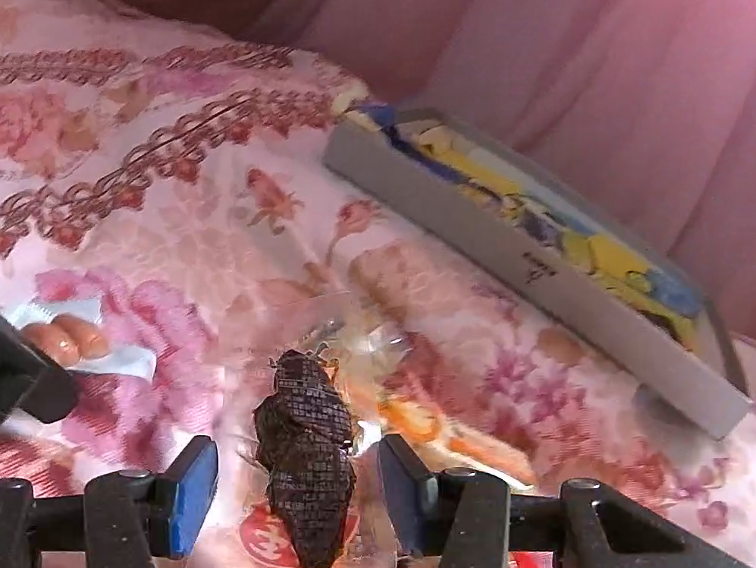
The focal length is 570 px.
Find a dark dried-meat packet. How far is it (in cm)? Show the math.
Position in the image: (307, 459)
Edges: (267, 474), (355, 474)
Apparent size = 355 - 267 = 88 px
Real size ≈ 2.2 cm
Distance from the camera = focal length × real size / apparent size = 570 × 2.2 / 88 = 14.2 cm
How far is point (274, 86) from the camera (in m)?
0.451
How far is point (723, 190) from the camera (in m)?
0.541
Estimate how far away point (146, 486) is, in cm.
9.7
